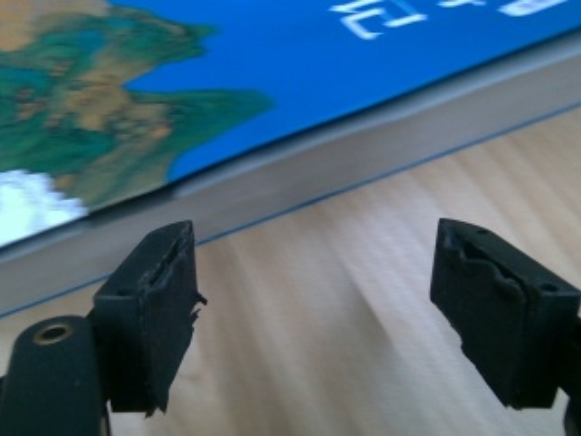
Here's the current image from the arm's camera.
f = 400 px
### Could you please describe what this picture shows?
Two black gripper fingers with worn, ragged edges are open above a light wood-grain surface, with part of a flat item printed in blue, green, brown and white at the top.

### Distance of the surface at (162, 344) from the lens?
7.0 centimeters.

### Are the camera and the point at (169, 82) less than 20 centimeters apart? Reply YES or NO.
YES.

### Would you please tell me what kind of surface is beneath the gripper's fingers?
A light wood-grain surface is beneath the gripper's fingers.

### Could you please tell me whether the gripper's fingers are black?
Yes, the gripper's fingers are black.

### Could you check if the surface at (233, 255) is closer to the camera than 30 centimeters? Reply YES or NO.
YES.

